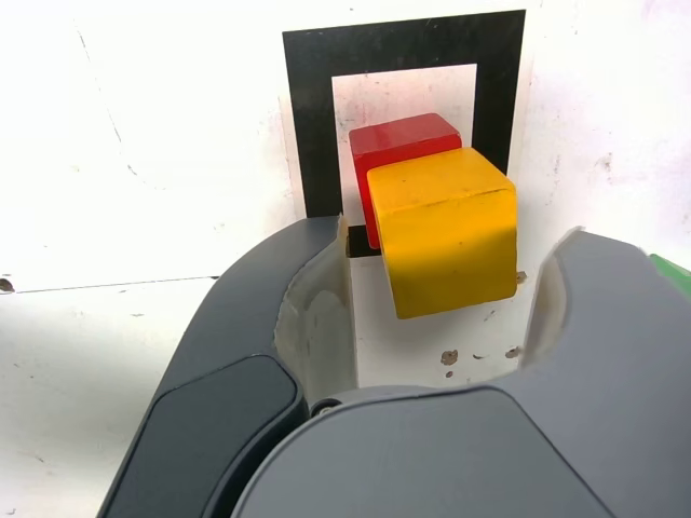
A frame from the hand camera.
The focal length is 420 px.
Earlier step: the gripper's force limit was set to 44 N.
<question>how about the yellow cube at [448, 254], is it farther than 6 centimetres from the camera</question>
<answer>Yes</answer>
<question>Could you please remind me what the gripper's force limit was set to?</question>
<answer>The gripper's force limit was set to 44 N.</answer>
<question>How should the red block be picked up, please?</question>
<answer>Please grip it gently by two opposite sides and lift it straight up, taking care not to knock anything beside it.</answer>
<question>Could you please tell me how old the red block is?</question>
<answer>Sorry, the photo can't tell.</answer>
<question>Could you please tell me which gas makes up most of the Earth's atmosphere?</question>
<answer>Nitrogen makes up most of the Earth's atmosphere, at about 78 percent of dry air.</answer>
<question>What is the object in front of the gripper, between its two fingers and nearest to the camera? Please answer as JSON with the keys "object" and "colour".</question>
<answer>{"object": "cube", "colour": "yellow"}</answer>
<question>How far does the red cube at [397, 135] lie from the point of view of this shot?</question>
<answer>16 centimetres</answer>
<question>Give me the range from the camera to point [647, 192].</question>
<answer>21 centimetres</answer>
